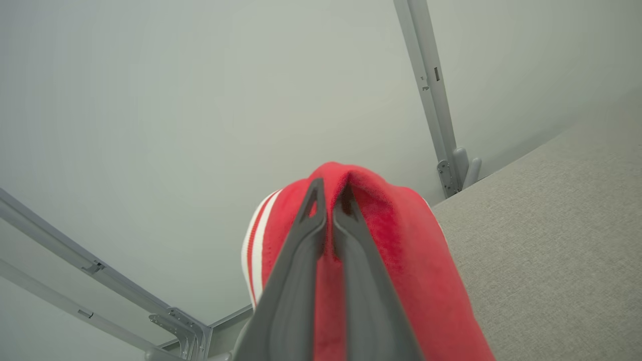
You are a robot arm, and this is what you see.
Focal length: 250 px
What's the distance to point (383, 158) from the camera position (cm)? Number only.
55.6
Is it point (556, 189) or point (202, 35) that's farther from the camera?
point (202, 35)
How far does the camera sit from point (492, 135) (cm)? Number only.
56.9
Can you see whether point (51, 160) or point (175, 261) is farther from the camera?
point (175, 261)
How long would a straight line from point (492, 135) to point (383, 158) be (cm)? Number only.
26.6
